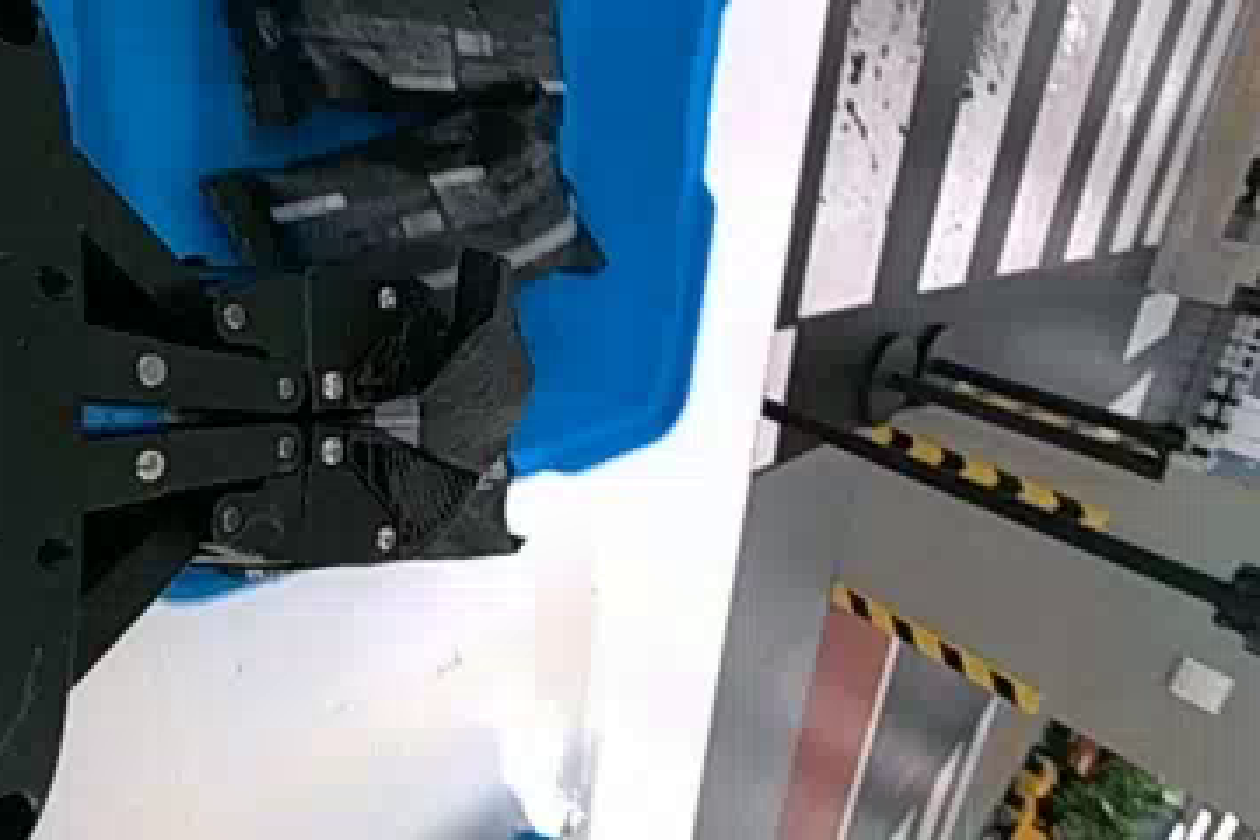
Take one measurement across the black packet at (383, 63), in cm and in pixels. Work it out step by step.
Actual size ≈ 11.2 cm
Edges: (246, 63), (558, 63)
Apparent size = 558 - 246 = 312 px
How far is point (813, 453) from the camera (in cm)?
238.9
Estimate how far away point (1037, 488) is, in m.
2.355
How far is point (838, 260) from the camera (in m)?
2.100
